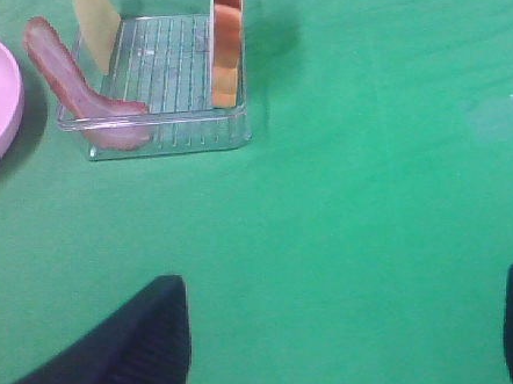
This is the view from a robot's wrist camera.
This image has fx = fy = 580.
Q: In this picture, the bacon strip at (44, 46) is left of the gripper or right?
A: Left, that's it.
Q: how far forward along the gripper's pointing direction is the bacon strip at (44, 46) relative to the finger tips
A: 30.5 cm from the fingertips.
